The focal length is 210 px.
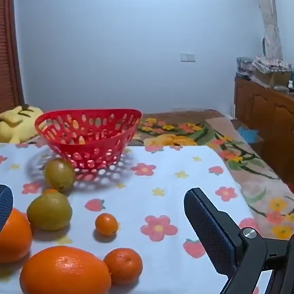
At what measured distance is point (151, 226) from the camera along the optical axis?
30.3cm

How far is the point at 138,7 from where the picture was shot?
180.6 centimetres

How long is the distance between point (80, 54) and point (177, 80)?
1096 mm

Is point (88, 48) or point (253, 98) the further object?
point (88, 48)

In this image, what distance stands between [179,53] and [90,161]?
1982mm

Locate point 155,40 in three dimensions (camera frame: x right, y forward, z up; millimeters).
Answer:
(135, 1977, 1092)

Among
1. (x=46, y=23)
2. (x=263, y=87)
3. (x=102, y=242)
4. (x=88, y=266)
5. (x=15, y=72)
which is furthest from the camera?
(x=46, y=23)

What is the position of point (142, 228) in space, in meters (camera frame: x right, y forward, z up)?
(-0.003, 0.298, -0.122)

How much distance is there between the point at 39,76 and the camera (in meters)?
2.063

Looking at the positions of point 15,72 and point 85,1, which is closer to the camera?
point 15,72

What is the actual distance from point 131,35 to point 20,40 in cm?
129.7

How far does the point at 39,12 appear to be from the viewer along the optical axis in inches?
68.10

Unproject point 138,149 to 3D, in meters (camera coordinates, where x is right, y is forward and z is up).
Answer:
(-0.023, 0.536, -0.006)

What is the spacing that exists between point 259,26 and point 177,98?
139.9 cm

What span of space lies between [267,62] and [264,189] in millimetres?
1267

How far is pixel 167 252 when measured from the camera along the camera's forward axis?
0.259 m

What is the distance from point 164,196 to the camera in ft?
1.209

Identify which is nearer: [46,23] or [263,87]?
[263,87]

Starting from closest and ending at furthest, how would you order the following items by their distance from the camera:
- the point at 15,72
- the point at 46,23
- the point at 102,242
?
the point at 102,242 < the point at 15,72 < the point at 46,23

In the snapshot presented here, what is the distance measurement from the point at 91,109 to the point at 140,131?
80.9 cm

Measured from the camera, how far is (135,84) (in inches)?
85.63

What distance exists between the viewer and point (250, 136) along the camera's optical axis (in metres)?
1.744

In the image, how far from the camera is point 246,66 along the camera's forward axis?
6.225ft
